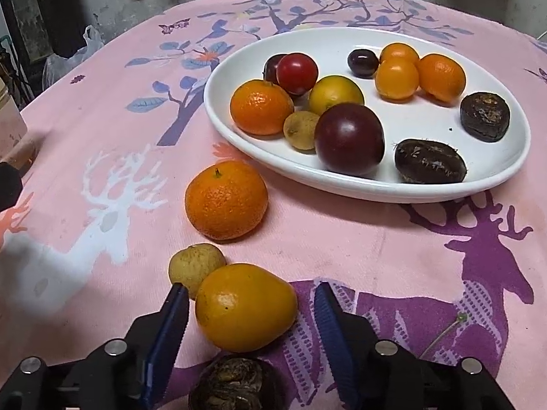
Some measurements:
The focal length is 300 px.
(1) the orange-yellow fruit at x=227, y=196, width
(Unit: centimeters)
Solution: Around 4 centimeters.
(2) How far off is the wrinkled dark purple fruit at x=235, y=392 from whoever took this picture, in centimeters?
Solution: Around 10 centimeters.
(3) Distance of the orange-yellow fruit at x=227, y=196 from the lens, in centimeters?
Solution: Around 15 centimeters.
